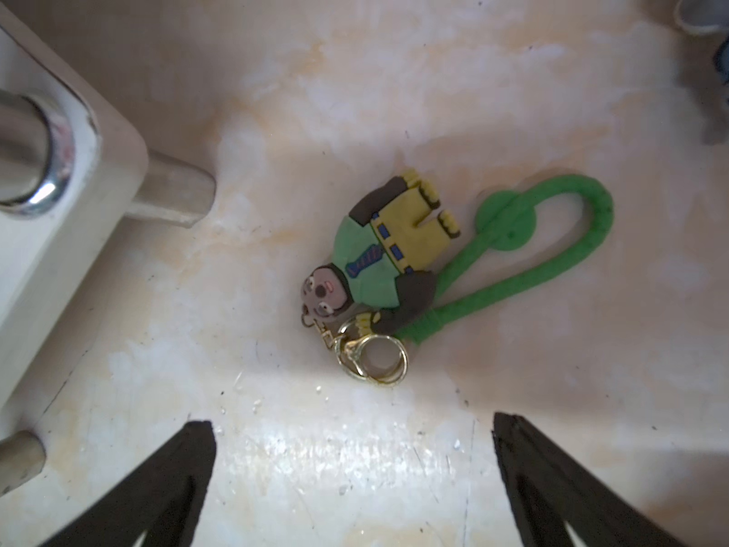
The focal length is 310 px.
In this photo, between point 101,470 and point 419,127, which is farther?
point 101,470

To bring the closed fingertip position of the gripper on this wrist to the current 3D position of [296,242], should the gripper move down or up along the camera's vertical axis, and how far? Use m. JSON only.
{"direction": "up", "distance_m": 0.062}

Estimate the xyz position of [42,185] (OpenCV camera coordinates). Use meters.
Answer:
(-0.083, -0.021, 0.075)

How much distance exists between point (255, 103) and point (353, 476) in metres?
0.162

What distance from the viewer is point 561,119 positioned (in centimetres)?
12.3

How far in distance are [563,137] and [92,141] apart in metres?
0.156

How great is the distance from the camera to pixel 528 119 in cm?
12.4

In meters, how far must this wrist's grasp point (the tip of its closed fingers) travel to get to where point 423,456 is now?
0.052

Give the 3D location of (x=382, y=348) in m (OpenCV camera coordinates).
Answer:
(0.007, 0.030, 0.132)

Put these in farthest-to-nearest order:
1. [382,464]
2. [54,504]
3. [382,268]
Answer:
[54,504], [382,464], [382,268]

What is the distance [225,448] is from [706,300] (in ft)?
0.675

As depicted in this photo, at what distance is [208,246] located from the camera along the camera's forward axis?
0.142 meters

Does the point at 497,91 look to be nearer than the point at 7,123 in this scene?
No

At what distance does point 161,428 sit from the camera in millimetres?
147

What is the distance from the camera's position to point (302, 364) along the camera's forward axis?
138 mm

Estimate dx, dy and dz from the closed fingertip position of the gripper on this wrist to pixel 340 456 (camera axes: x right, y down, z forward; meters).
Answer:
(-0.008, 0.027, 0.041)

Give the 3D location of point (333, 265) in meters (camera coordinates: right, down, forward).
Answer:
(-0.012, -0.003, 0.120)

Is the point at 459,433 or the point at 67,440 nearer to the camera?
the point at 459,433

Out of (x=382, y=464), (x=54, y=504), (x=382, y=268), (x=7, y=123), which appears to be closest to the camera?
(x=7, y=123)

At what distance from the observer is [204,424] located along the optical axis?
9.2cm

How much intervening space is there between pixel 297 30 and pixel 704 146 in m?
0.166

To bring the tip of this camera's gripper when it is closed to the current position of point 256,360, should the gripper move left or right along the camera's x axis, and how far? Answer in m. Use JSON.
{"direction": "left", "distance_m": 0.047}

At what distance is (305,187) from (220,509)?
0.148 metres

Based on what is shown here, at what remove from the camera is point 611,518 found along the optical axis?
6.0cm

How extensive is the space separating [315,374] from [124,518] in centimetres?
8.1

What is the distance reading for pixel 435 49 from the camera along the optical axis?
0.127 metres

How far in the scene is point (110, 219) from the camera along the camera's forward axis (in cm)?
8.8
